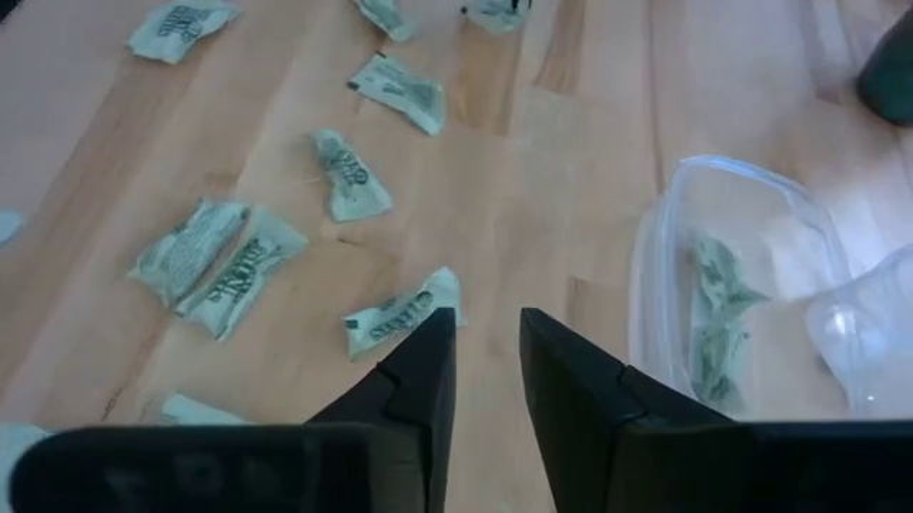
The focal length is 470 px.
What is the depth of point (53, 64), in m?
0.23
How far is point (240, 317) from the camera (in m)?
0.20
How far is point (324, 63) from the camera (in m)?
0.27
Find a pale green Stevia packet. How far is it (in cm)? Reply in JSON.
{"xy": [176, 261], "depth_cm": 19.8}
